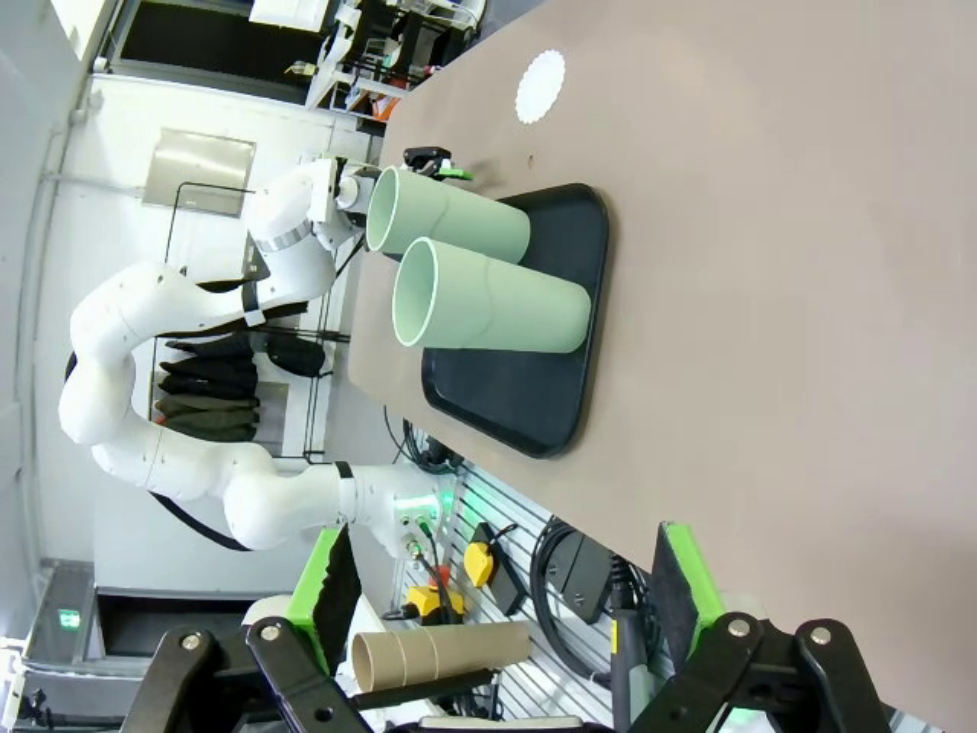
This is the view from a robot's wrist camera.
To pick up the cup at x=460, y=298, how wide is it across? Best guess: 7.2 cm.
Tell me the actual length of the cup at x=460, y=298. I'd guess 17.0 cm.
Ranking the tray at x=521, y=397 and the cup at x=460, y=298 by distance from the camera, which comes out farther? The tray is further away.
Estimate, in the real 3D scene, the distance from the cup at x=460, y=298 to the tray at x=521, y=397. Roughly 18.9 cm in a straight line.
